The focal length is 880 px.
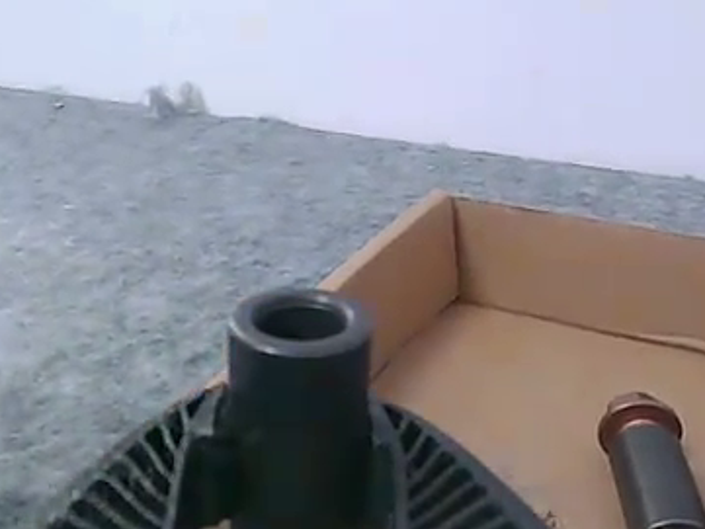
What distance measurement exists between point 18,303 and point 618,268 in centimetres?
21.6

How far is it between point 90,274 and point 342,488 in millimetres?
259

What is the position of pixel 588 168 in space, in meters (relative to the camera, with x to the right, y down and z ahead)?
(0.117, -0.048, 0.436)

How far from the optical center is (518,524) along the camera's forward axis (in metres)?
0.094

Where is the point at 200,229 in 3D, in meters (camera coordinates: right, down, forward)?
(-0.067, -0.015, 0.384)

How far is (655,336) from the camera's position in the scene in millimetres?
287

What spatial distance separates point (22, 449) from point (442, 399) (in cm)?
12.2

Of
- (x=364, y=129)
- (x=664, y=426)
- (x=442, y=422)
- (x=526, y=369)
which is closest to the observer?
(x=664, y=426)

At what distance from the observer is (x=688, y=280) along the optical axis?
276mm

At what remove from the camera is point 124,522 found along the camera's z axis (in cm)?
9.4

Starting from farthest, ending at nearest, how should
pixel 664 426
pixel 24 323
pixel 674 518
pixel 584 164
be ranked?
pixel 584 164 → pixel 24 323 → pixel 664 426 → pixel 674 518

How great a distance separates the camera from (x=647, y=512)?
20.0 cm

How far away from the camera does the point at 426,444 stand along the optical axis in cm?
11.2

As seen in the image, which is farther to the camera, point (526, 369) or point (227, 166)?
point (227, 166)

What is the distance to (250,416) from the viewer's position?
4.31 inches

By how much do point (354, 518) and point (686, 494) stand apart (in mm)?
117

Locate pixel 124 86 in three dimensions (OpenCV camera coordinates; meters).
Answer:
(-0.149, -0.116, 0.569)

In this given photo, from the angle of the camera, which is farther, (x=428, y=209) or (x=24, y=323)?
(x=24, y=323)

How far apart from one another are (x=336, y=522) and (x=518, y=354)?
0.178 meters

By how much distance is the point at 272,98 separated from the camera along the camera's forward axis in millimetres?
519

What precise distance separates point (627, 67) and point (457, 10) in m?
0.089

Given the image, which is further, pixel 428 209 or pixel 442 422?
pixel 428 209

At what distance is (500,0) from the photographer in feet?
1.418
